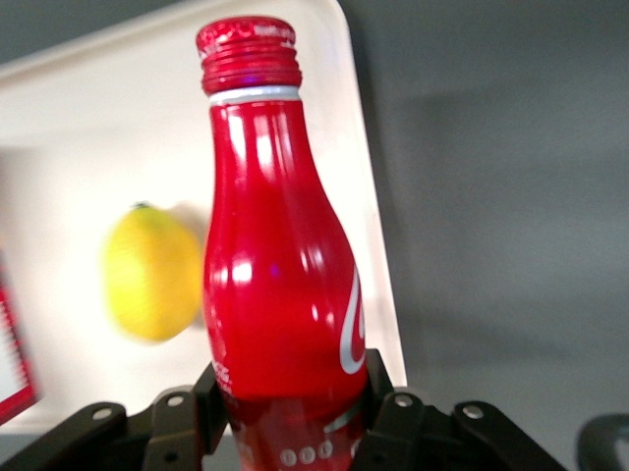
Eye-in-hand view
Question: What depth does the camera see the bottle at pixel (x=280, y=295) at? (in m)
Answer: 0.103 m.

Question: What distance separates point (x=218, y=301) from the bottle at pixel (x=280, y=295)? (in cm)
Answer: 1.9 cm.

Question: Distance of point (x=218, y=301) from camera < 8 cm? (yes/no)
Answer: No.

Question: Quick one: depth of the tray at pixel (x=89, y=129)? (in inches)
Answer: 9.9 in.

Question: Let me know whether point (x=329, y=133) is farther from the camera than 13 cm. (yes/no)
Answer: Yes.

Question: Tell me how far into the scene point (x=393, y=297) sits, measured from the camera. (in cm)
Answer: 23.0 cm.

